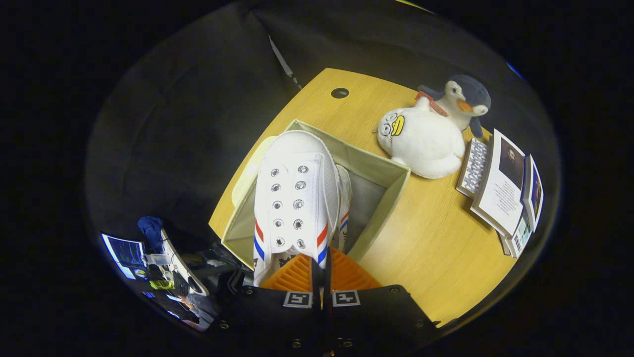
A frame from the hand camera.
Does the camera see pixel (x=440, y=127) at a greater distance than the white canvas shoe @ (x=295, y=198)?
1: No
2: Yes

2

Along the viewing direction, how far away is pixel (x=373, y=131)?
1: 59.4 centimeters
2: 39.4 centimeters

2

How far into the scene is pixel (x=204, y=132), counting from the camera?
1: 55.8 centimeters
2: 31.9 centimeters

1

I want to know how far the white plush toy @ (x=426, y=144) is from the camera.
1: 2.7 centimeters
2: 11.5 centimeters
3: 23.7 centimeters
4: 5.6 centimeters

3

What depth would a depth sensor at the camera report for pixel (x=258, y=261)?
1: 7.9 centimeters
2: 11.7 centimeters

2

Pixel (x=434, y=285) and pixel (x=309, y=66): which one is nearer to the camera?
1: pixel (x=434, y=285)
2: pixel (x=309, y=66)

1

